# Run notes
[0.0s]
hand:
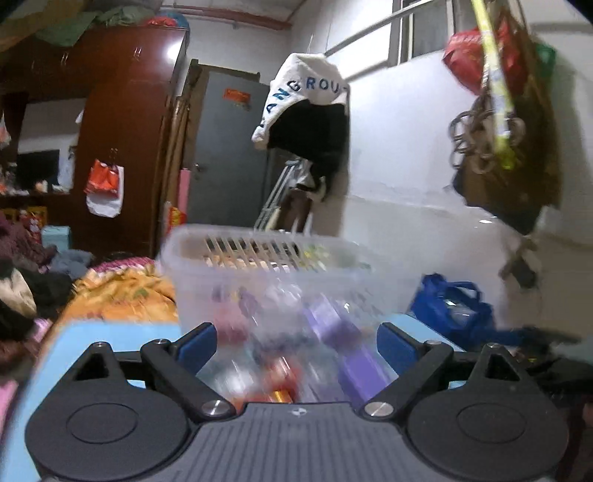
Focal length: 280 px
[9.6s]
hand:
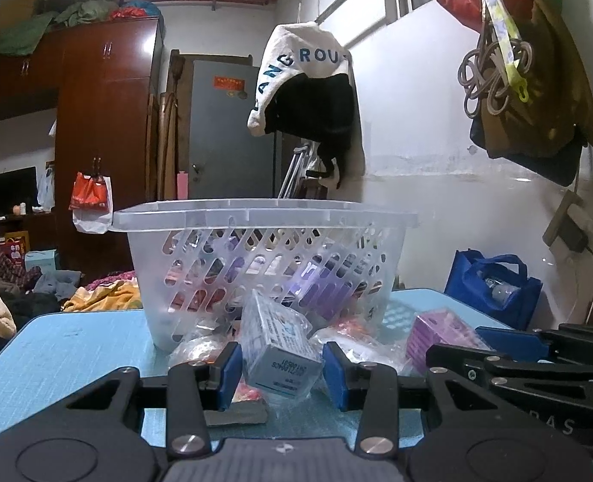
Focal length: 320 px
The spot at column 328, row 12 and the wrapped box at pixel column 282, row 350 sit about 65.1 in from each other.
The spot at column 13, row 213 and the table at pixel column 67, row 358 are 107.9 in apart.
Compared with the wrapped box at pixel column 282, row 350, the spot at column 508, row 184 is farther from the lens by 22.0 in.
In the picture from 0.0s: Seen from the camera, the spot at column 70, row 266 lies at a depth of 39.4 in.
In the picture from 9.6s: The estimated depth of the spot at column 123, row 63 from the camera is 76.8 in.
